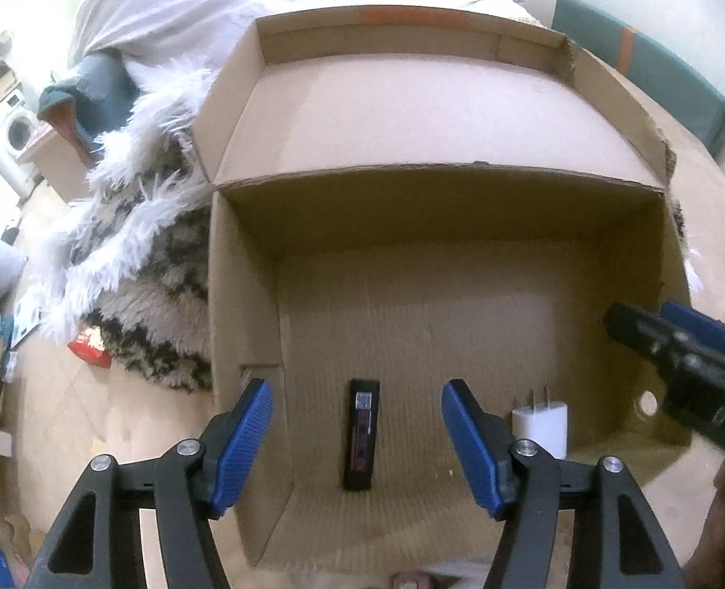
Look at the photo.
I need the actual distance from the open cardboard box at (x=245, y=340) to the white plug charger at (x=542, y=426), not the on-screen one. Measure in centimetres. The distance is about 19.6 cm.
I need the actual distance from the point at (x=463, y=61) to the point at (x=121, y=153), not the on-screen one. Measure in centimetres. The distance is about 29.9 cm.
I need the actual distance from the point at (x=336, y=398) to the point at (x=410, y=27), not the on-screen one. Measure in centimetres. The distance is about 29.9 cm.
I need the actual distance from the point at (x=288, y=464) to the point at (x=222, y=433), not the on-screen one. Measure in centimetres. The distance is about 13.8 cm.
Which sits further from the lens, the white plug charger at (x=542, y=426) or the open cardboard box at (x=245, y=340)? the white plug charger
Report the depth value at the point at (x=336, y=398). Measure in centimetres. Close to 21.3 cm.
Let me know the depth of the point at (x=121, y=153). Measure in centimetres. I'd say 20.0 cm.
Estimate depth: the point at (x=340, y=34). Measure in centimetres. Roughly 20.0 cm.
